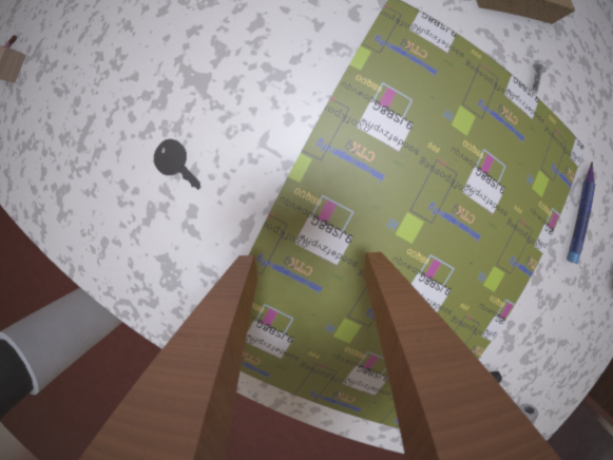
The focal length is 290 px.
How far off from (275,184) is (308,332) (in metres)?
0.091

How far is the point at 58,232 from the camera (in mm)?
191

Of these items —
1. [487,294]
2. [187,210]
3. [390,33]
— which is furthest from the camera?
[187,210]

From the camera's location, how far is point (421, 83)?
13.6 centimetres

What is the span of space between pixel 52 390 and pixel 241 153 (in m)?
2.600

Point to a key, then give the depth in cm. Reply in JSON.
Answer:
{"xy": [173, 160], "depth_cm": 17.6}

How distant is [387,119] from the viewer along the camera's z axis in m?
0.140

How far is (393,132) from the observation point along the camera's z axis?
0.464 feet

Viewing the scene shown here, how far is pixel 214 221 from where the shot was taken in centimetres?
18.5

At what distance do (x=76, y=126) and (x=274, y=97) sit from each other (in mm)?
165

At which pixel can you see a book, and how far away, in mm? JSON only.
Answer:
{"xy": [409, 193], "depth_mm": 147}

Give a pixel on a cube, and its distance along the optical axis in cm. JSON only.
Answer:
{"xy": [15, 72], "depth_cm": 16.0}

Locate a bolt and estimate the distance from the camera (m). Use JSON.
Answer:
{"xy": [538, 69], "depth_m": 0.149}

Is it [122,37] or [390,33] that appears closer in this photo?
[390,33]

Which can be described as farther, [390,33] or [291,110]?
[291,110]

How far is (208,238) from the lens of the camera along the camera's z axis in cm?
18.7

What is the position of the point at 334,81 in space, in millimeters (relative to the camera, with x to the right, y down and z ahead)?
(18, -92, 167)

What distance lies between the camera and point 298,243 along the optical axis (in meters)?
0.153

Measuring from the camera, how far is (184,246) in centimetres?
18.9

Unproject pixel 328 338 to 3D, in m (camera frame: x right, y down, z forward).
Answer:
(0.013, 0.063, 0.162)

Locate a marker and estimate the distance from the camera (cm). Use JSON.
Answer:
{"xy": [582, 216], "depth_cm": 16.5}

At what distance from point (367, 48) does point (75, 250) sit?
260 mm
